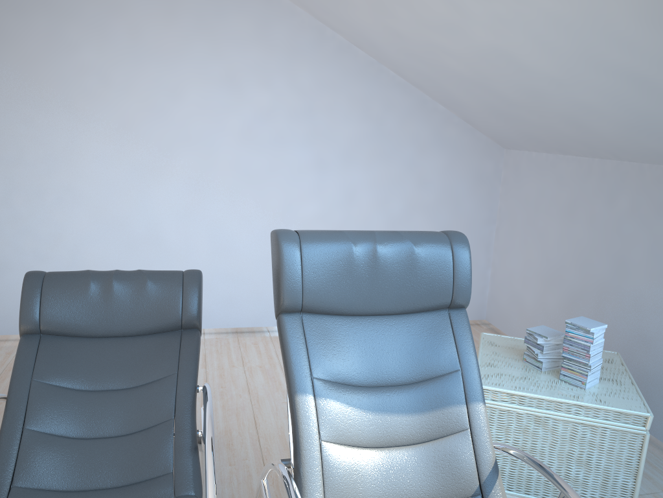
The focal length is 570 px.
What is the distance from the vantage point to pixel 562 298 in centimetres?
394

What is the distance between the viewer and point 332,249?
2018 mm

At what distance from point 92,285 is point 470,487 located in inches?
66.5

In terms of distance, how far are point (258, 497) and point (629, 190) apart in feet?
8.65

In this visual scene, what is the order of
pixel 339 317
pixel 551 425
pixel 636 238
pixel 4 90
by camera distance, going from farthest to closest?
pixel 4 90
pixel 636 238
pixel 551 425
pixel 339 317

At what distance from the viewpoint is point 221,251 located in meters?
4.32

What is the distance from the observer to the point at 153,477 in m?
2.01

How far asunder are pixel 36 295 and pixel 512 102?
9.15 ft

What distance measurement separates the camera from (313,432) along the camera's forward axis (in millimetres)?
1808

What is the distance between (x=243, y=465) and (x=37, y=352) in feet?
3.58

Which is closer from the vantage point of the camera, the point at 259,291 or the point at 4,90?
the point at 4,90

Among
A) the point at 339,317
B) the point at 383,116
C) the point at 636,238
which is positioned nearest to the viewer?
the point at 339,317

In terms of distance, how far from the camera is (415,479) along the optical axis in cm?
186

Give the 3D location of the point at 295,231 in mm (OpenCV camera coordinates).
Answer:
(-130, -62, 2077)

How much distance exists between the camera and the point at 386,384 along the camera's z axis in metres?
1.98

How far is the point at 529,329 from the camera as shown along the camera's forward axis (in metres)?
2.85

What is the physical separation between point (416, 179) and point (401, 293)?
2.61m

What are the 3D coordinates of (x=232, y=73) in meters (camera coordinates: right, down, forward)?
(-0.70, -1.24, 4.07)

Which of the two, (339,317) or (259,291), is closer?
(339,317)

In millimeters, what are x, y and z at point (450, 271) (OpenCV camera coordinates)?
(438, 82, 2107)

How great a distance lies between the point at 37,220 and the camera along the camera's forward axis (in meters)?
3.98

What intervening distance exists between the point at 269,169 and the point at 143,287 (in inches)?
77.7

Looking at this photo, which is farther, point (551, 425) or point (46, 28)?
point (46, 28)
